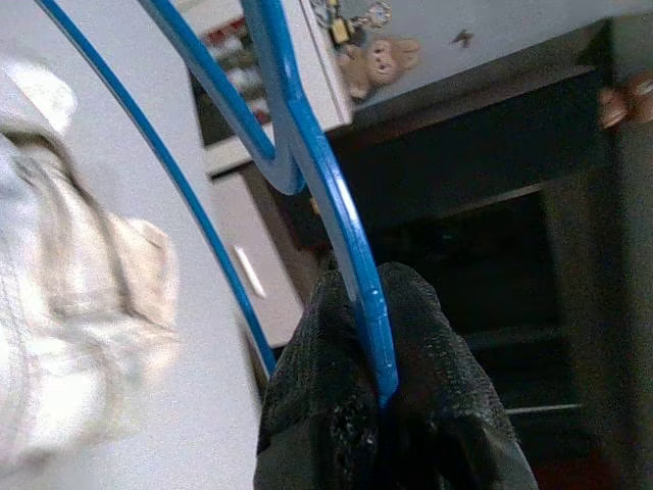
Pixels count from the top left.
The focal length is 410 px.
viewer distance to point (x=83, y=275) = 21.8 cm
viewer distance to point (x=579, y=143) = 101.3 cm
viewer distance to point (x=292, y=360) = 6.6 cm
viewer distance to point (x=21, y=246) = 18.6 cm
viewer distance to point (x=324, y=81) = 98.4 cm
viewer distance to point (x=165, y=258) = 33.9 cm
